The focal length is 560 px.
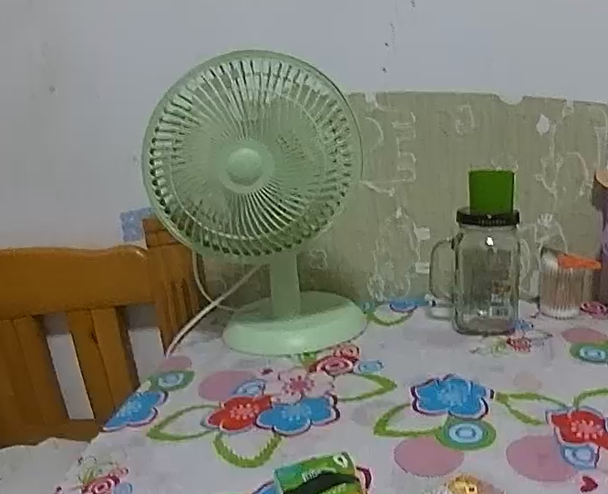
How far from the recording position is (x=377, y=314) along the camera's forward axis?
70.1 cm

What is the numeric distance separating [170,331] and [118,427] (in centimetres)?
30.4

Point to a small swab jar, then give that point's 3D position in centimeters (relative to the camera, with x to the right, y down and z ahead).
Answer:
(565, 284), at (31.7, 3.6, 63.4)

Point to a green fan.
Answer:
[260,202]

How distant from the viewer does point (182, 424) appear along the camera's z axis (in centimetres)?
47.1

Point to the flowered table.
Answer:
(497, 430)

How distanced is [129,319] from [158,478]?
463 mm

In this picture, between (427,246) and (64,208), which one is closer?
(427,246)

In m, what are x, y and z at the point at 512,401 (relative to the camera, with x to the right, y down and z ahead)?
(0.180, 0.130, 0.446)

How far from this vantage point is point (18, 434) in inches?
34.69

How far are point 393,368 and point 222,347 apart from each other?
21.0 centimetres

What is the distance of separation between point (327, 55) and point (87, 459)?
1.801ft

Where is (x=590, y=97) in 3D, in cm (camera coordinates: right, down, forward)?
(35.9, -21.8, 66.1)

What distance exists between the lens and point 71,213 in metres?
0.810

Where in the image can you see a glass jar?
(487, 262)

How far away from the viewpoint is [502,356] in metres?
0.542

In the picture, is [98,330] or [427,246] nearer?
[427,246]

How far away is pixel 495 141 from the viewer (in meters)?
0.697

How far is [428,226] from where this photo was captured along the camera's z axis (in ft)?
2.411

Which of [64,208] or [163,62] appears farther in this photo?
[64,208]

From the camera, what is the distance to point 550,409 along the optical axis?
427 millimetres

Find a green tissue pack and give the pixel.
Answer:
[319,485]
